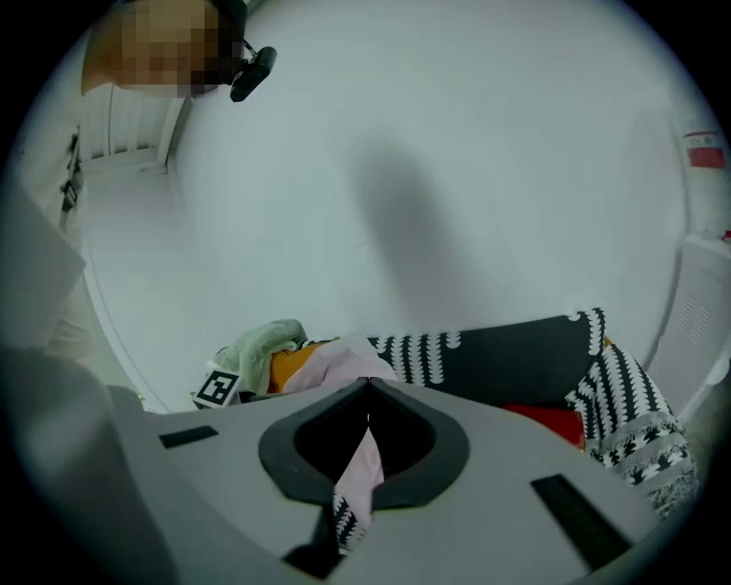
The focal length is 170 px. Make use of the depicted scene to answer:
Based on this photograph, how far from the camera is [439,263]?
1.569 feet

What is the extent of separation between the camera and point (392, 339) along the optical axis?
63.9 centimetres

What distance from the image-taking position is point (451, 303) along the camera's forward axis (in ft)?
1.657

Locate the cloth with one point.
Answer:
[334, 363]

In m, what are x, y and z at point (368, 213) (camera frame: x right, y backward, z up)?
(0.007, -0.505, 0.248)

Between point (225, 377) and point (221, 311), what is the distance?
1481mm

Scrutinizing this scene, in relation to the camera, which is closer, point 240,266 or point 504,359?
point 504,359

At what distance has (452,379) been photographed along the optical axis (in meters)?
0.510

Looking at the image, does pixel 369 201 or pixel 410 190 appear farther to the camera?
pixel 369 201

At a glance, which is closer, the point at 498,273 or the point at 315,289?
the point at 498,273

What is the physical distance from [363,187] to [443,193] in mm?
234

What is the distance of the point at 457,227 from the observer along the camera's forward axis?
16.44 inches

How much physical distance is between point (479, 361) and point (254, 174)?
117.6 centimetres

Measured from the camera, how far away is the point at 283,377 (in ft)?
2.309

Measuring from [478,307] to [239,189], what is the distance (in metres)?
1.182

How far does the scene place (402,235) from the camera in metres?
0.491

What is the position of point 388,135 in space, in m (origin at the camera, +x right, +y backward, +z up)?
(0.064, -0.382, 0.443)

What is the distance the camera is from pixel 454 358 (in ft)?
1.647
